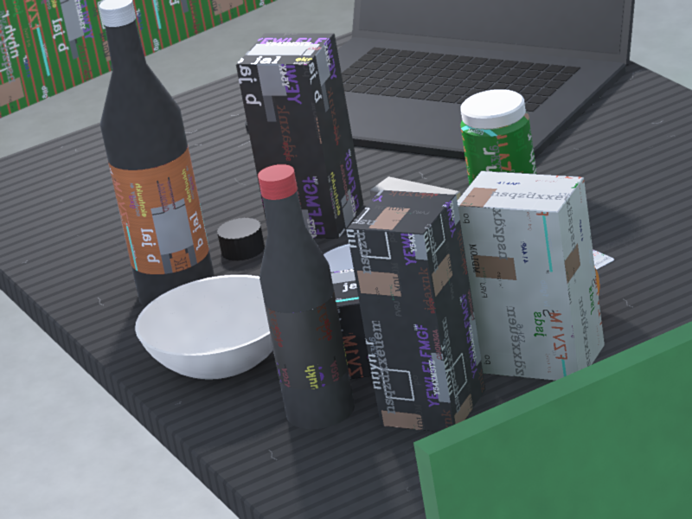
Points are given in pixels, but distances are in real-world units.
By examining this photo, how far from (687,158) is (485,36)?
0.372 m

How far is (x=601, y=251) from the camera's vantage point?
2.304 metres

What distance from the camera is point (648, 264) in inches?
89.30

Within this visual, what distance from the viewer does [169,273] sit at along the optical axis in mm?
2314

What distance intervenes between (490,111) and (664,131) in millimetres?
234

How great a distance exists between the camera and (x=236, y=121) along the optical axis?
2698 millimetres

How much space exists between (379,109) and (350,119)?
0.035 metres

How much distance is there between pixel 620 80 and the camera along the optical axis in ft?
8.646

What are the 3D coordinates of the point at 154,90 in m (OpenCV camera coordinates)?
(-0.176, -0.155, 2.252)

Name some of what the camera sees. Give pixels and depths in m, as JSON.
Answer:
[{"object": "laptop", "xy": [472, 54], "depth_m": 2.730}, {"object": "box", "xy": [531, 274], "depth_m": 2.067}]

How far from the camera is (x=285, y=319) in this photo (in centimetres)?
205.5

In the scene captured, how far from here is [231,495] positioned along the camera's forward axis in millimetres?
2046

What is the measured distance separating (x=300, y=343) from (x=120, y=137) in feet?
1.024

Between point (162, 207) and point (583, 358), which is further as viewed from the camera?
point (162, 207)

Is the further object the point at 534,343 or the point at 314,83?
the point at 314,83

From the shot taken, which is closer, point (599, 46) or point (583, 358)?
point (583, 358)

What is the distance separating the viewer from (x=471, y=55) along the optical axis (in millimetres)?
2727

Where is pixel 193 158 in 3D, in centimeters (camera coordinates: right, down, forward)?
(-16.3, -10.8, 263.0)
